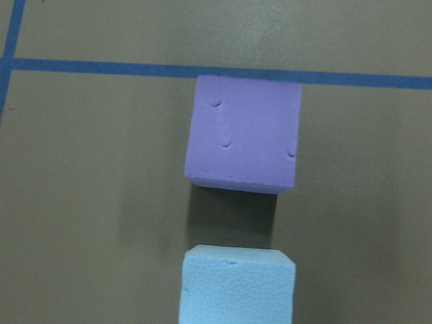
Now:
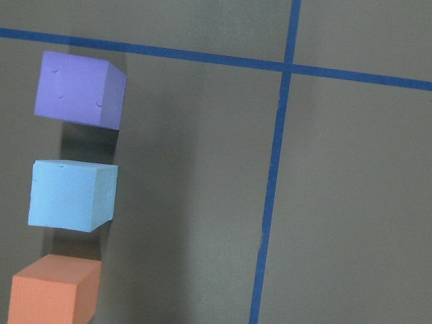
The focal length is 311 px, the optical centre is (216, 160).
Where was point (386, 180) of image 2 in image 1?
out of view
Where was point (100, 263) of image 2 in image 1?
out of view
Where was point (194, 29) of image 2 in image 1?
[374, 44]
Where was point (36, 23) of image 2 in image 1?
[150, 53]
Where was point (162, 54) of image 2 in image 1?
[332, 81]
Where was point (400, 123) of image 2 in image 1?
out of view
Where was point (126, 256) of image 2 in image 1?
out of view
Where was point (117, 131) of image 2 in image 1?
[275, 197]
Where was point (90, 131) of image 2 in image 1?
[232, 200]
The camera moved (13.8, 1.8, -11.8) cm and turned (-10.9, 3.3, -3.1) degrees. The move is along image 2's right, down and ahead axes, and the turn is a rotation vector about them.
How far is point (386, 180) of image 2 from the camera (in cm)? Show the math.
Same point in image 1: out of view, so can't triangulate
Estimated depth ≈ 35.0 cm
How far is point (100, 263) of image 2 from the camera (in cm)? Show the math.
Same point in image 1: out of view, so can't triangulate
Estimated depth ≈ 34.6 cm
